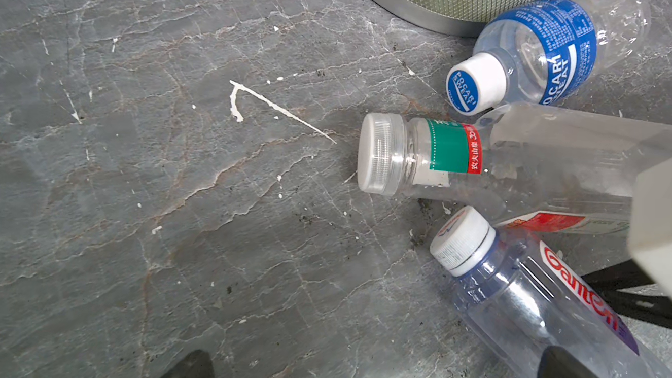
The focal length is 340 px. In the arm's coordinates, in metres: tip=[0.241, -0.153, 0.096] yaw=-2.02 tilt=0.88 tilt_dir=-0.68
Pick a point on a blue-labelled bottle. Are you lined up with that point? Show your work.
Blue-labelled bottle: pixel (559, 38)
Going straight down, the gripper lands at: (330, 353)
Gap right in the picture: about 0.115 m
Gap up in the picture: about 0.154 m
Picture right, in the arm's axes = (cos(yaw), sin(yaw)) = (cos(-2.02), sin(-2.02)) = (-0.434, -0.901)
Picture up, in the arm's axes = (-sin(yaw), cos(yaw)) = (0.901, -0.434)
Move = gap right * picture right + gap up * picture up = 0.115 * (-0.434, -0.901) + 0.154 * (0.901, -0.434) = (0.089, -0.170) m
Target = tip + move = (0.241, -0.153) + (0.089, -0.170) = (0.330, -0.323) m
Length of the move = sqrt(0.089^2 + (-0.170)^2) = 0.192 m
Lined up (within 0.02 m)? 0.192 >= 0.02, so no
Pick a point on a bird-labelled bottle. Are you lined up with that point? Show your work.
Bird-labelled bottle: pixel (545, 165)
Going straight down, the gripper lands at: (330, 353)
Gap right in the picture: about 0.098 m
Gap up in the picture: about 0.082 m
Picture right, in the arm's axes = (cos(yaw), sin(yaw)) = (cos(-2.02), sin(-2.02)) = (-0.434, -0.901)
Picture up, in the arm's axes = (-sin(yaw), cos(yaw)) = (0.901, -0.434)
Move = gap right * picture right + gap up * picture up = 0.098 * (-0.434, -0.901) + 0.082 * (0.901, -0.434) = (0.031, -0.124) m
Target = tip + move = (0.241, -0.153) + (0.031, -0.124) = (0.272, -0.277) m
Length of the move = sqrt(0.031^2 + (-0.124)^2) = 0.128 m
Lined up (within 0.02 m)? 0.128 >= 0.02, so no
